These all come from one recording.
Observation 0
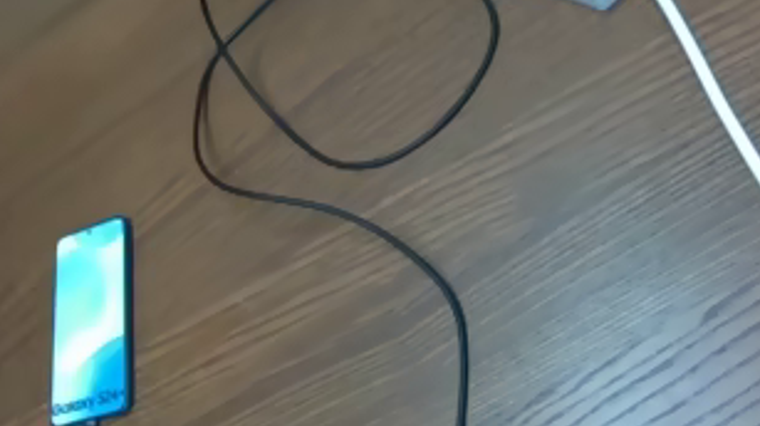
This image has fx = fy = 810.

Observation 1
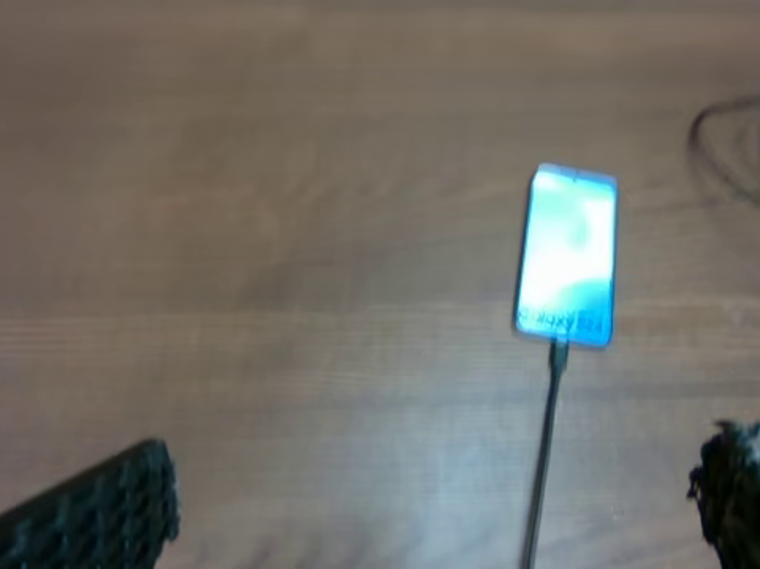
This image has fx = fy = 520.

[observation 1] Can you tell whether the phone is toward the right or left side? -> right
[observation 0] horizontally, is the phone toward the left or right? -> left
